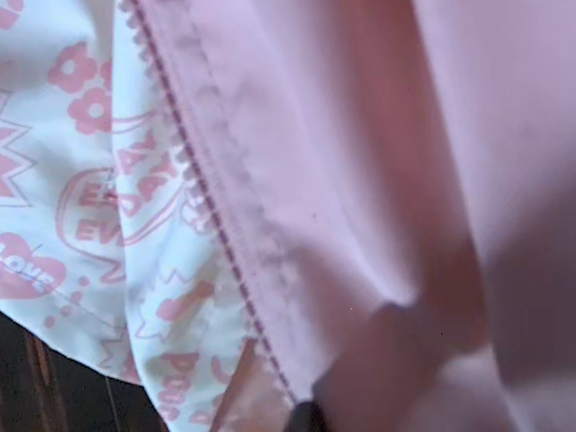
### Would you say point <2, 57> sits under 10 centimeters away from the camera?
no

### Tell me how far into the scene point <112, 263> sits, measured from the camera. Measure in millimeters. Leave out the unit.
213

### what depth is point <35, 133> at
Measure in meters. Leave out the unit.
0.199

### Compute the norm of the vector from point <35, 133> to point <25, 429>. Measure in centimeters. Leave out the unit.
60.1

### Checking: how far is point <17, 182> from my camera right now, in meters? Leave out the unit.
0.205

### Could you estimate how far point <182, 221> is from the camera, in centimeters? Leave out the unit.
17.8

